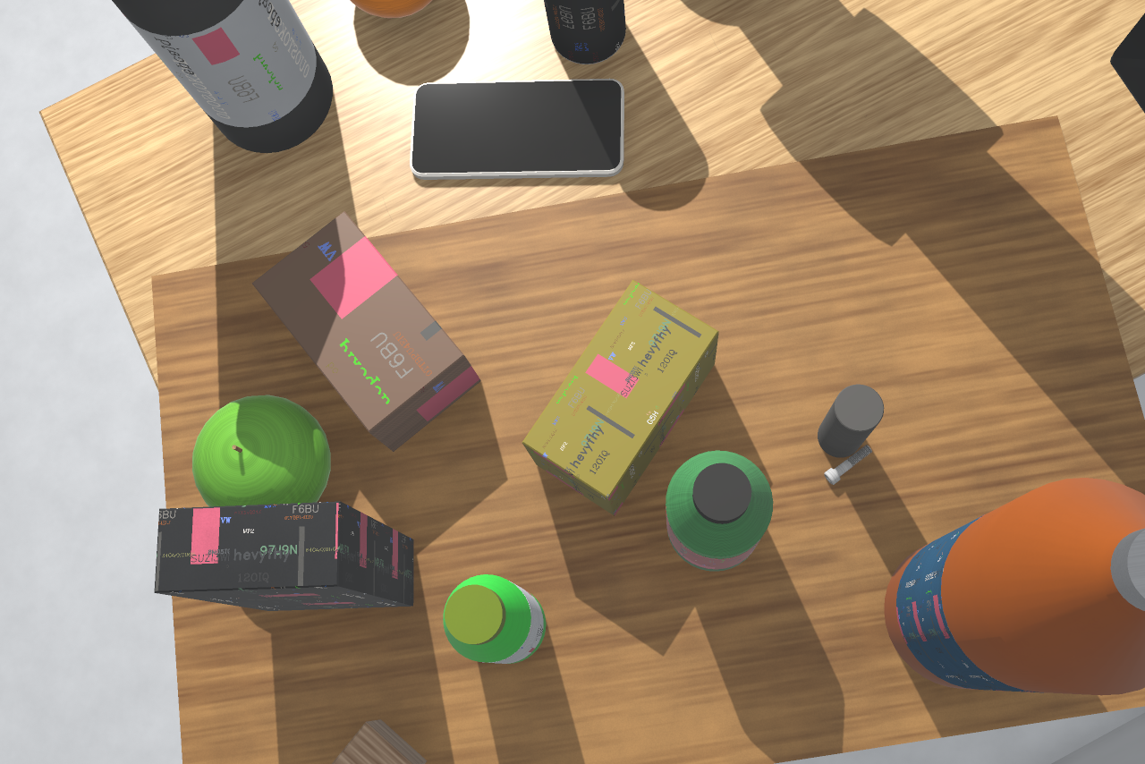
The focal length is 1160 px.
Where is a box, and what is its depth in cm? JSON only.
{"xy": [367, 332], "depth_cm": 70.8}
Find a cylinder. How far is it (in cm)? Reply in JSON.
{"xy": [850, 420], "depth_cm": 65.2}
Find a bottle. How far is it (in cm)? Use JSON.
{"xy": [717, 510], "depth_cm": 59.5}
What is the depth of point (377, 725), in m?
0.693
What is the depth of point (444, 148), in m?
0.797
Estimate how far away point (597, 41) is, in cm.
78.1
